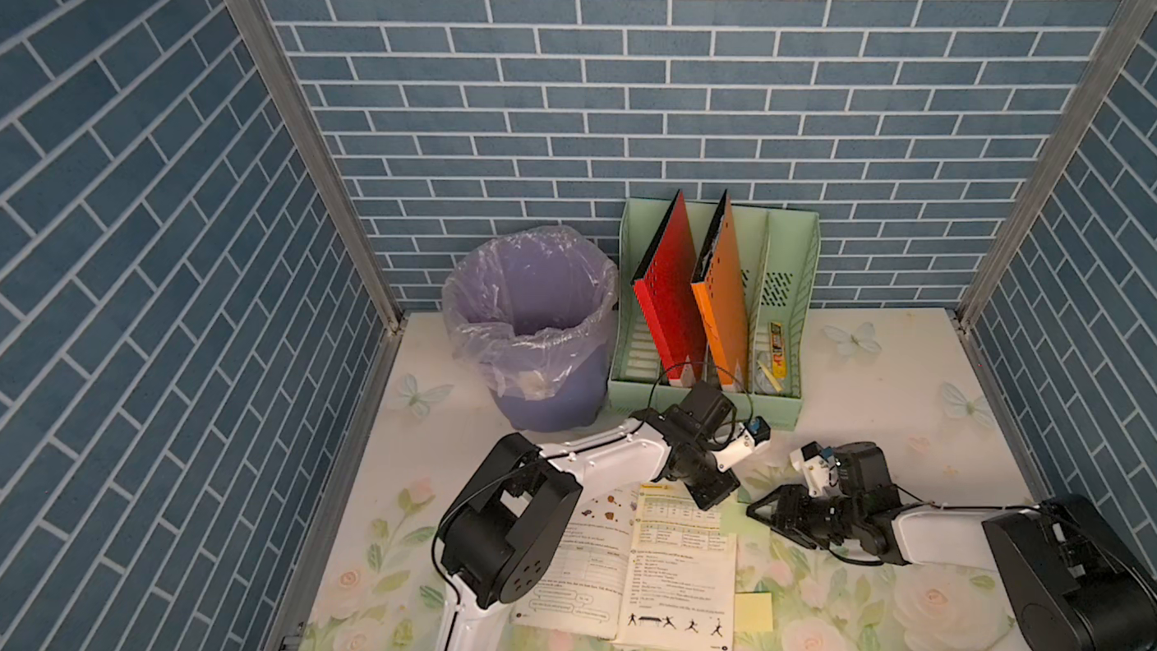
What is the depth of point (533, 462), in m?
0.566
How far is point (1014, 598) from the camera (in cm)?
50.8
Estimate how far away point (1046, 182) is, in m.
1.018
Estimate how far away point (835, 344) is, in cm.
119.0
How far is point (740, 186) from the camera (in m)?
1.040
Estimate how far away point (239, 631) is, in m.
0.812
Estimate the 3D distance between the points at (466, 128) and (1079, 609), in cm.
97.3
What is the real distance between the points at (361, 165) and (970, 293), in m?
1.166
